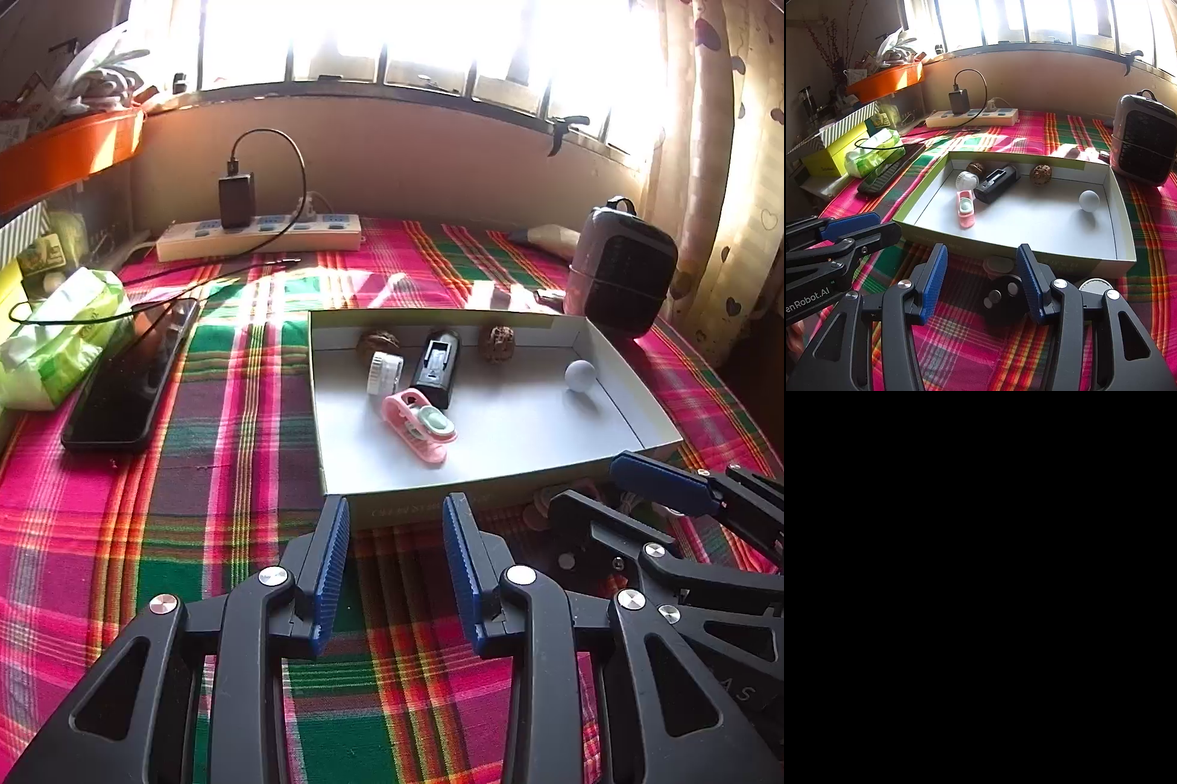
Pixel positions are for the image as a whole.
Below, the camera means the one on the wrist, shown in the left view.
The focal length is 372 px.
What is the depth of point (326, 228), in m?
0.390
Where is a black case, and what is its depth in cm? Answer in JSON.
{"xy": [436, 366], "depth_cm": 24.0}
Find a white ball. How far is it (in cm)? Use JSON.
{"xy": [580, 375], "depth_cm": 26.2}
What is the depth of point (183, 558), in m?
0.151
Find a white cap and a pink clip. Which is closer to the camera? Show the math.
White cap: pixel (384, 373), depth ≈ 22.5 cm
Pink clip: pixel (417, 426), depth ≈ 20.4 cm
Depths: 20.4 < 22.5
Answer: pink clip
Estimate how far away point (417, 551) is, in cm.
17.4
